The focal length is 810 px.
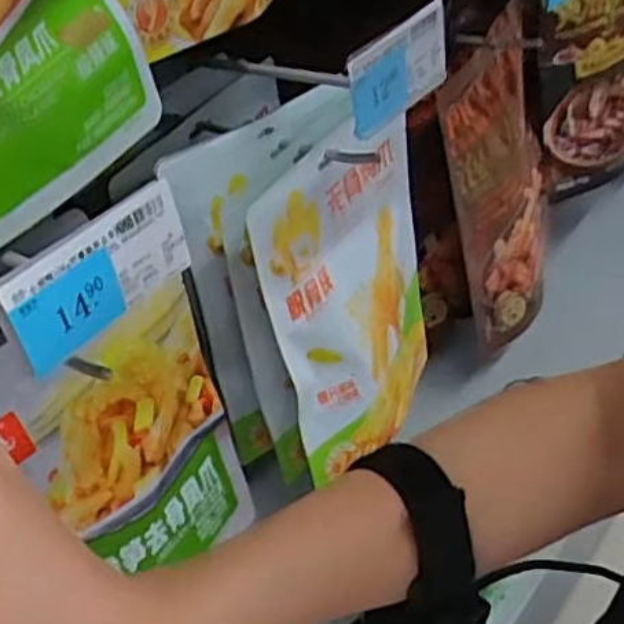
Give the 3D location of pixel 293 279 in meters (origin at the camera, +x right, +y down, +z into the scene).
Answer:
(-0.011, -0.019, 0.477)

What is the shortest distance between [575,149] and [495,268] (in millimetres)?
179

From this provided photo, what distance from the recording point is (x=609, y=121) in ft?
2.54

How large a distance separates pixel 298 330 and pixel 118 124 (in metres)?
0.18

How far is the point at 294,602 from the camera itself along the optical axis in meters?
0.27

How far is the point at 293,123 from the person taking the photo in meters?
0.51

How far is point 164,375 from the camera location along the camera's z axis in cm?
44.8

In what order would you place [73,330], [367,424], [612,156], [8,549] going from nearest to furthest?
1. [8,549]
2. [73,330]
3. [367,424]
4. [612,156]

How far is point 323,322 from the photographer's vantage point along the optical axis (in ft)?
1.66

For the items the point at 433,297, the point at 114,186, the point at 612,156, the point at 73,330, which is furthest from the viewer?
the point at 612,156

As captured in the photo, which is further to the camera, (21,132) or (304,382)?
(304,382)

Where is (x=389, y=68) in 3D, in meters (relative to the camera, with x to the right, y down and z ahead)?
(0.037, -0.117, 0.395)

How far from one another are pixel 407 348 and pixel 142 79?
314 mm

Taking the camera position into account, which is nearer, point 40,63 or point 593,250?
point 40,63

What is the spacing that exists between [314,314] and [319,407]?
0.242 ft

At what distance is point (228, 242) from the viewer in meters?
0.46

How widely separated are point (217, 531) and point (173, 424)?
0.11 m

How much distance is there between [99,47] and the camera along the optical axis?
349 mm

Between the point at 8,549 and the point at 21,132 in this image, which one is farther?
the point at 21,132

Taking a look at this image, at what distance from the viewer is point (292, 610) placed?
0.896 ft

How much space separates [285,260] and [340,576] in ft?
0.73

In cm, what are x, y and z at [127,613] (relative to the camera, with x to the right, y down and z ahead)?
(-5.5, 9.0, 24.1)

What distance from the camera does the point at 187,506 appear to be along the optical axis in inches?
19.66
